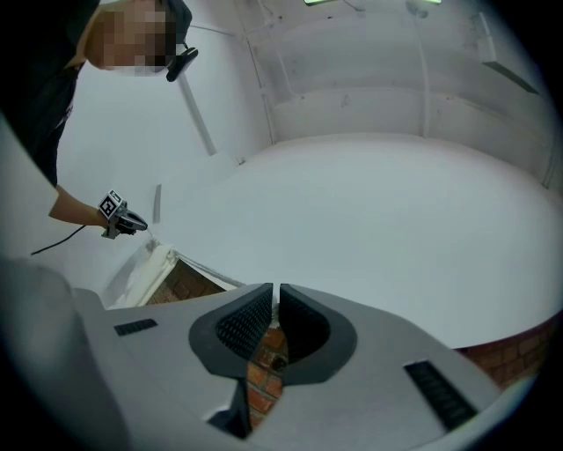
Tell me: the point at (x=383, y=258) or the point at (x=182, y=281), which is nearer the camera?
The point at (x=383, y=258), by the look of it.
The point at (x=303, y=116) or the point at (x=346, y=242): which one is nearer the camera?
That would be the point at (x=346, y=242).
please estimate depth for the point at (x=354, y=282)
I need it in m.
Close to 0.227 m.
Along the viewing direction, how far away is the point at (x=245, y=126)? I need it in m.
The depth is 1.199 m.
Estimate the distance between the camera and the point at (x=391, y=260). I need it in m.
That's 0.230 m.
Distance from the point at (x=391, y=260) to the point at (x=182, y=281)? I need it in m.
Around 0.782 m, point to point.
